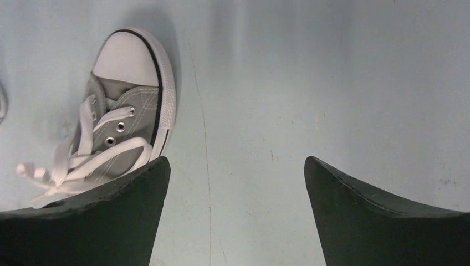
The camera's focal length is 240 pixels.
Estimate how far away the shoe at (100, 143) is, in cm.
22.2
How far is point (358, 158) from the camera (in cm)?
22.5
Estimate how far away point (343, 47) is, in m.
0.231
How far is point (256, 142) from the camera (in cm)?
24.2
